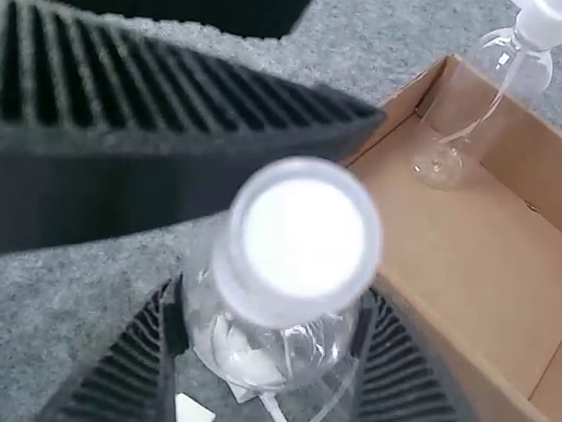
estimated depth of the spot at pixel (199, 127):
6.2 centimeters
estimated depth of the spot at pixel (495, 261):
28.4 centimeters
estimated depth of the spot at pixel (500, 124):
25.2 centimeters
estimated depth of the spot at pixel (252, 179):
6.8 centimeters
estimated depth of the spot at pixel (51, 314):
21.9 centimeters
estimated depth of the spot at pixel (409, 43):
37.2 centimeters
